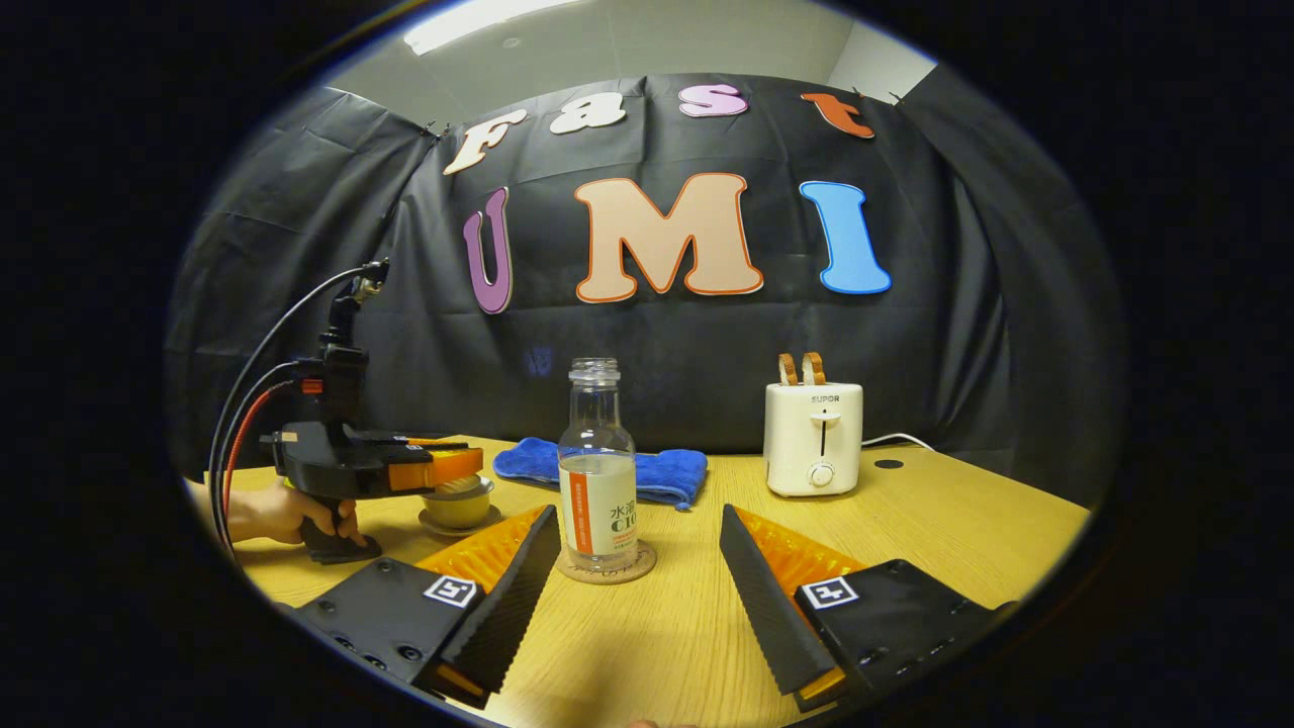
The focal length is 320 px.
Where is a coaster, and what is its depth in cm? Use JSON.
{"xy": [644, 559], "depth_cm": 26.1}
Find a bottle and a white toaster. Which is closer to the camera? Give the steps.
Bottle: at (594, 446), depth ≈ 23.4 cm
White toaster: at (811, 411), depth ≈ 36.6 cm
Depths: 23.4 < 36.6
Answer: bottle
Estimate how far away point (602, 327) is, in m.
0.647
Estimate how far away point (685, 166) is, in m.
0.587
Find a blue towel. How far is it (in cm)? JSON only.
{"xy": [671, 471], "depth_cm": 45.6}
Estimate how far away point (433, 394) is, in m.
0.776
